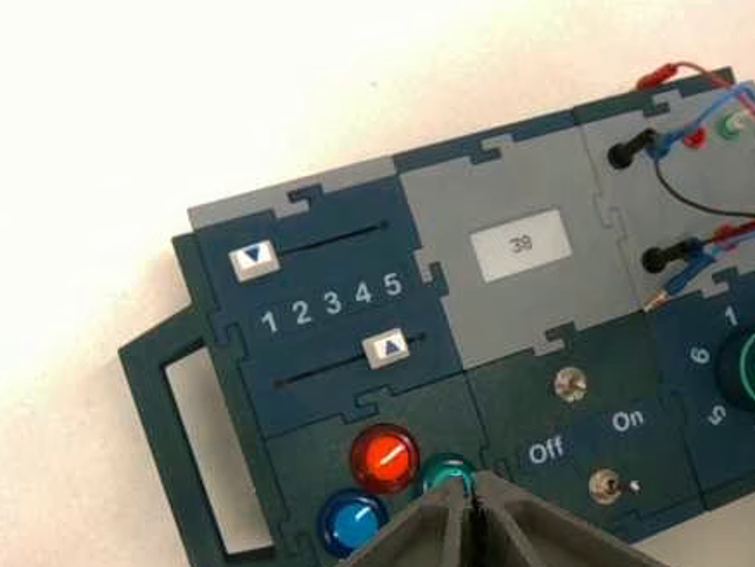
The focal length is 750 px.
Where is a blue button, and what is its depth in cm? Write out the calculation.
Position in the image: (353, 517)
Opposite edges: (324, 545), (373, 496)
Apparent span = sqrt((373 - 324)^2 + (545 - 496)^2) = 69 px
Real span: about 3.0 cm
Distance = focal length * real span / apparent span = 750 * 3.0 / 69 = 32.6 cm
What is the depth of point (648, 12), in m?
0.49
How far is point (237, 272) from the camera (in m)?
0.33
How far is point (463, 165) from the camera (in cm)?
36.7
